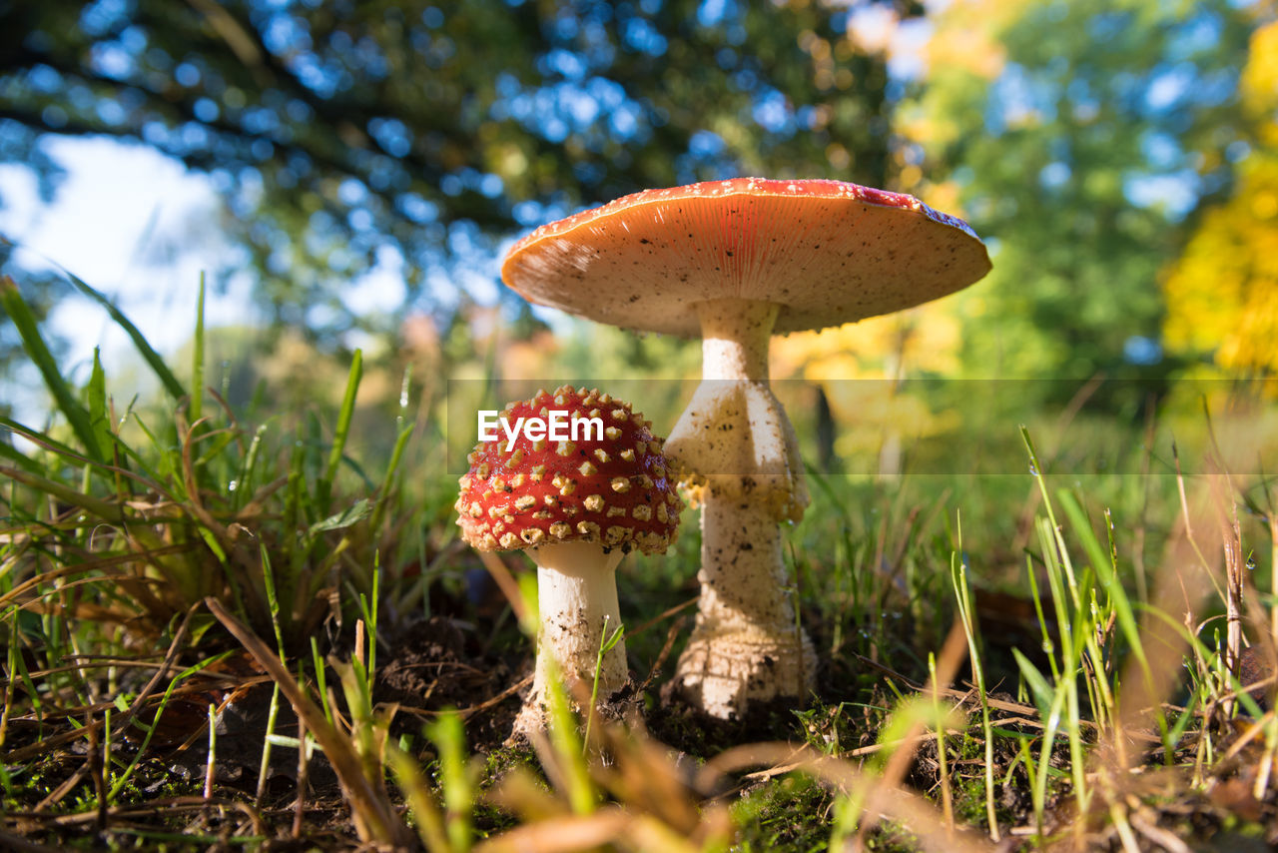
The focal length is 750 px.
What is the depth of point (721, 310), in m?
0.23
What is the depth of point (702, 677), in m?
0.22
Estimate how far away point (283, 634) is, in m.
0.20
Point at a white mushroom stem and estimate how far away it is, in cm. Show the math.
Location: (743, 518)
Endpoints: (735, 300), (743, 710)
Span in the image = sqrt((743 - 735)^2 + (710 - 300)^2) = 410 px
True span ≈ 12.3 cm
Depth = focal length * true span / span in the image = 750 * 12.3 / 410 = 22.5 cm
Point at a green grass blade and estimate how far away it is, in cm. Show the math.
Location: (341, 429)
Endpoints: (320, 510), (360, 351)
Span in the image = sqrt((360 - 320)^2 + (510 - 351)^2) = 164 px
True span ≈ 4.6 cm
Depth = focal length * true span / span in the image = 750 * 4.6 / 164 = 21.0 cm
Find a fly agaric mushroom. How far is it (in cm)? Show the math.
Location: (736, 412)
Endpoints: (729, 715), (752, 178)
Span in the image = sqrt((752 - 729)^2 + (715 - 178)^2) = 537 px
True span ≈ 15.7 cm
Depth = focal length * true span / span in the image = 750 * 15.7 / 537 = 21.9 cm
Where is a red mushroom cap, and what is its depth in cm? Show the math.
Location: (747, 255)
Endpoints: (505, 263), (984, 247)
Span in the image = sqrt((984 - 505)^2 + (263 - 247)^2) = 479 px
True span ≈ 12.7 cm
Depth = focal length * true span / span in the image = 750 * 12.7 / 479 = 19.9 cm
